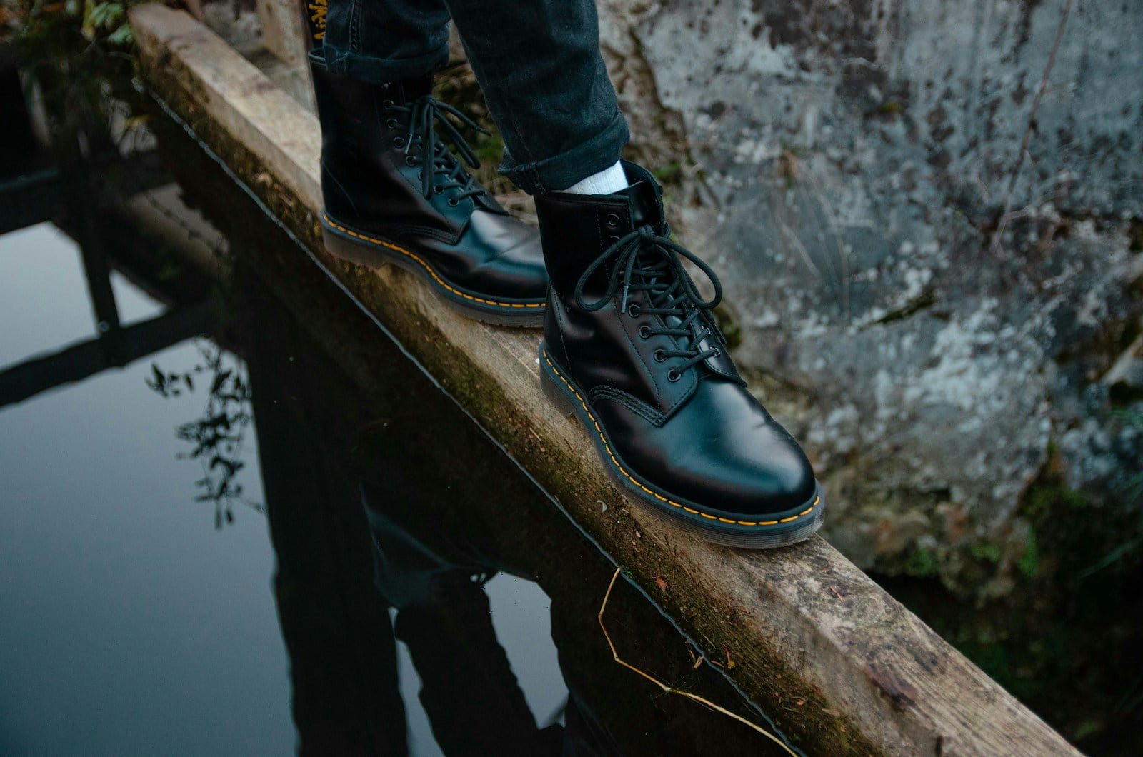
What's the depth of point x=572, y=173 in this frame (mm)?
1109
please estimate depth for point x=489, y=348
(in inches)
53.9
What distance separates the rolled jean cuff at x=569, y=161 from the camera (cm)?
110.4
